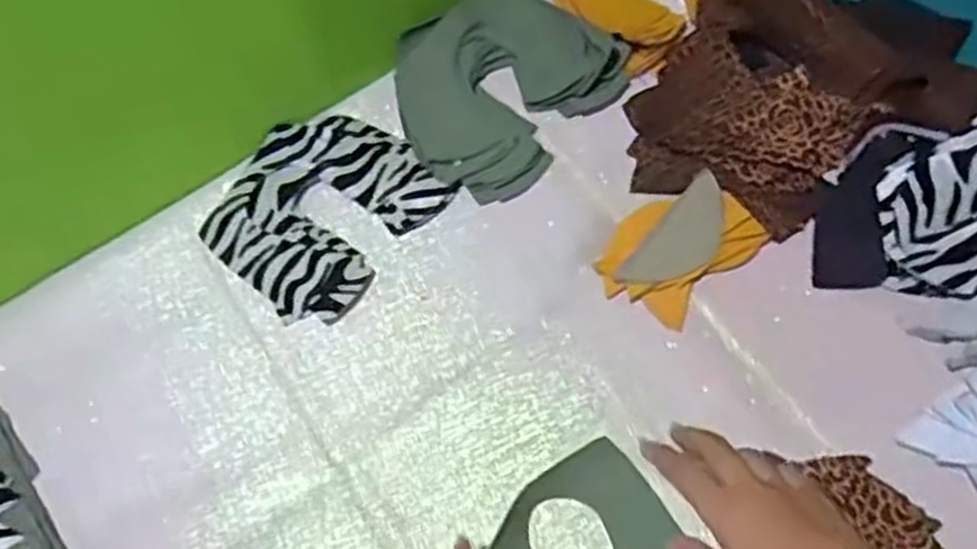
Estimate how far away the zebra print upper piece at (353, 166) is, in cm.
65.8
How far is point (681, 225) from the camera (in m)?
0.60
